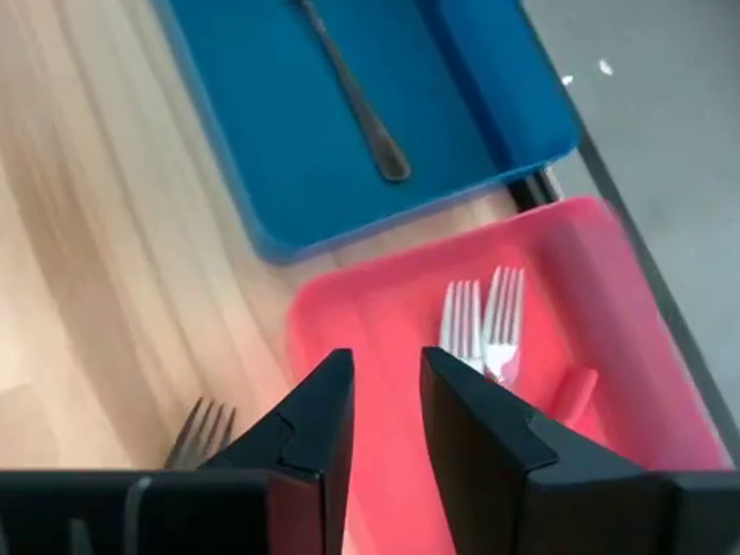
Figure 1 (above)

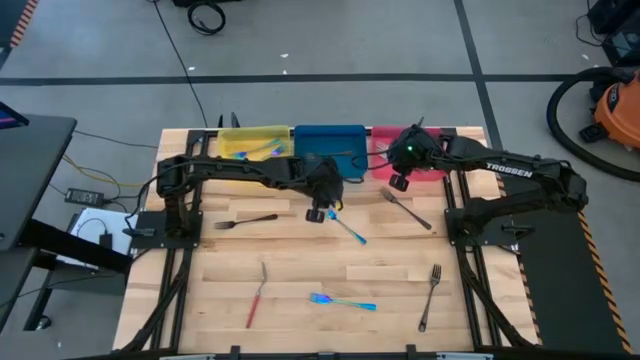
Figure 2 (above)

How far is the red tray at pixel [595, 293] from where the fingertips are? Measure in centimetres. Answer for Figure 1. Approx. 22.2 cm
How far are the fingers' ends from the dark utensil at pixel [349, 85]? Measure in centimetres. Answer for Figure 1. Approx. 24.5 cm
